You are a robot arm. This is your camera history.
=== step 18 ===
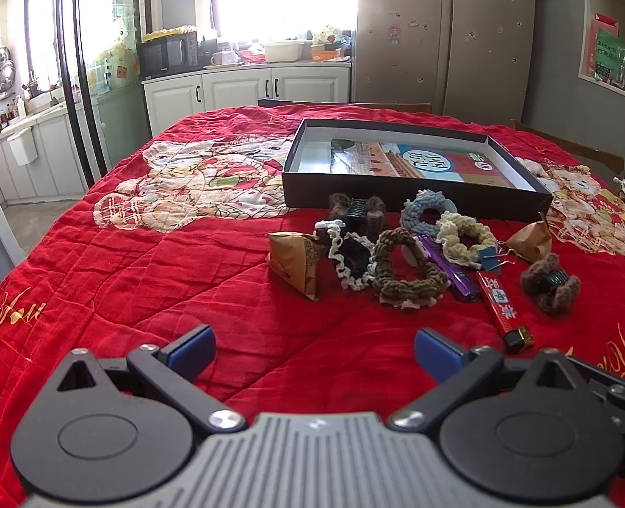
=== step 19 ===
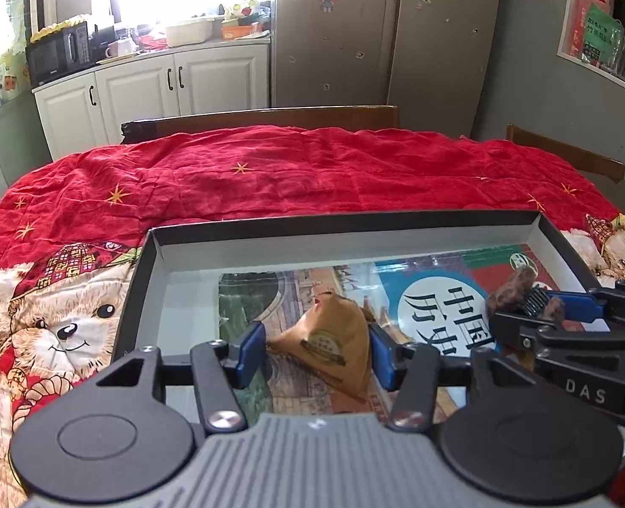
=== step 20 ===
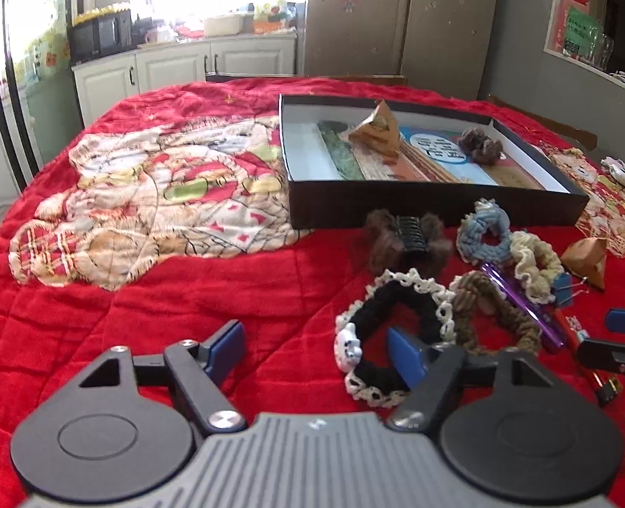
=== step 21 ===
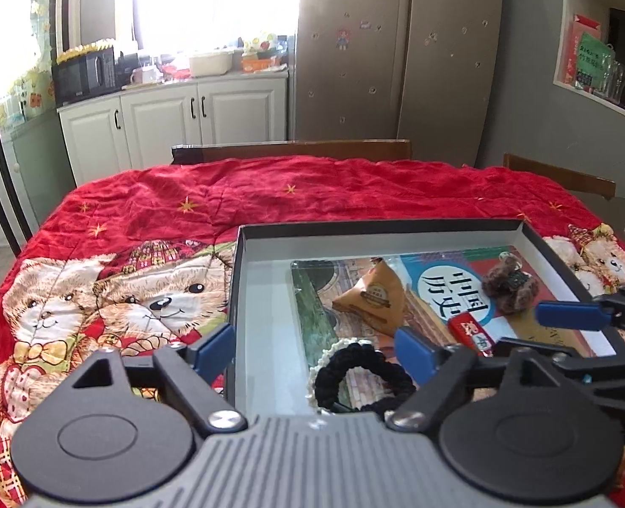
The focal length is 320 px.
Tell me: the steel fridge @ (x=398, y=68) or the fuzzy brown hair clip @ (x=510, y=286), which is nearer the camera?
the fuzzy brown hair clip

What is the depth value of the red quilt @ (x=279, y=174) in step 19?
30.1cm

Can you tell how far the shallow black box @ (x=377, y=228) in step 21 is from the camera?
29.2cm

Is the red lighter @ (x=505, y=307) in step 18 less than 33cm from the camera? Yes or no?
yes

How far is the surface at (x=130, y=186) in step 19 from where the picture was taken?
27.6cm

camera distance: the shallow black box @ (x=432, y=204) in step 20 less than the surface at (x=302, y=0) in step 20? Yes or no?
yes

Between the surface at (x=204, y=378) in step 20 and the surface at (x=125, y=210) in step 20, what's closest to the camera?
the surface at (x=204, y=378) in step 20

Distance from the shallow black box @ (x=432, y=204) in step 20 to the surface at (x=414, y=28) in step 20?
135.2cm

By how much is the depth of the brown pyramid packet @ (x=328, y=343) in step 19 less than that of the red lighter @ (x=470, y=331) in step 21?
8.3cm

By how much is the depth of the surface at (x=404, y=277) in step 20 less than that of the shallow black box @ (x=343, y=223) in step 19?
4.6cm

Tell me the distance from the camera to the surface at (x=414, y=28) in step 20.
108.9cm

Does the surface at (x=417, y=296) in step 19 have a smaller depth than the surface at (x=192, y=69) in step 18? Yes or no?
yes

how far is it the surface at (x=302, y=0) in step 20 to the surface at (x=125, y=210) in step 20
188.8cm

